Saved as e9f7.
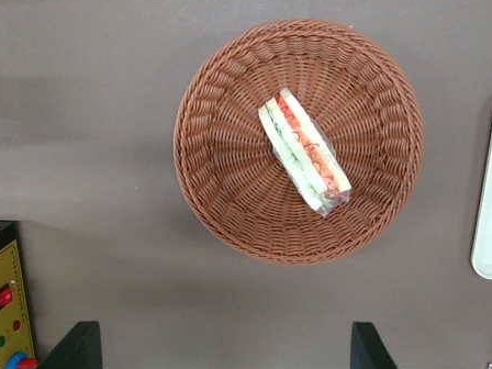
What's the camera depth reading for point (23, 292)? 61.0 centimetres.
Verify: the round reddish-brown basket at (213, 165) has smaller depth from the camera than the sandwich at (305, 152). No.
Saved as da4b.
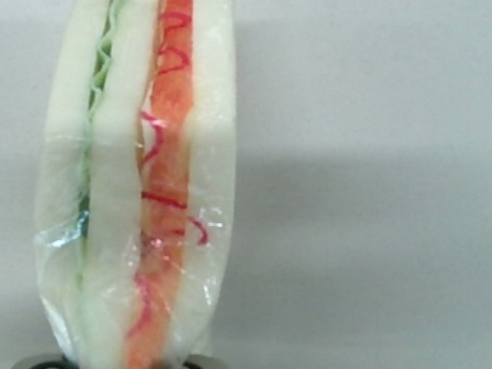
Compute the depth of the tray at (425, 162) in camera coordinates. 26.3 centimetres.
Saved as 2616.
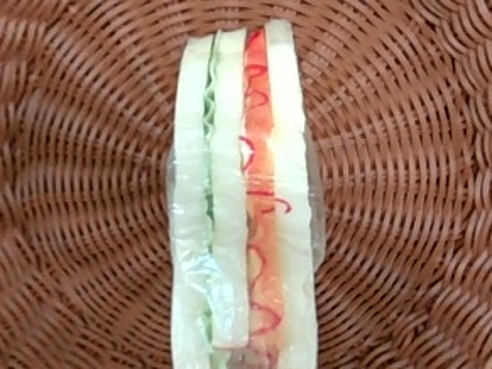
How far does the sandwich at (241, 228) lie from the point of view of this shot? 22.7 centimetres.
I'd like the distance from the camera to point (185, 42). 30.0 centimetres.
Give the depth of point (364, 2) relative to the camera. 29.7 centimetres.
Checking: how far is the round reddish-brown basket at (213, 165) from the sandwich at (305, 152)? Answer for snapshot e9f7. 14.2 centimetres.
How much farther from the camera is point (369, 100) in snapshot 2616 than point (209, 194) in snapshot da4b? 17.4 centimetres.
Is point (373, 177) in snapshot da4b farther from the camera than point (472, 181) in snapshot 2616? No.
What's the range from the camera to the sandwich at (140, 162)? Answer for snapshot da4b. 12.8 centimetres.
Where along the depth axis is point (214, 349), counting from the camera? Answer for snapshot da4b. 26.6 centimetres.
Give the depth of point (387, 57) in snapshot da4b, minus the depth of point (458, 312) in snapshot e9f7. -36.0 centimetres.
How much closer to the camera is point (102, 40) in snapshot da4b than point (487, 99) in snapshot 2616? 15.0 centimetres.
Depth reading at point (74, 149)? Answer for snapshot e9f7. 56.9 centimetres.
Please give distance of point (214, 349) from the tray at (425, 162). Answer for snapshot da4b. 13.0 centimetres.
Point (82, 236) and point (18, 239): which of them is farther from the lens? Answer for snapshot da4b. Point (18, 239).
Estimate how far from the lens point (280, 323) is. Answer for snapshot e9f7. 62.7 centimetres.
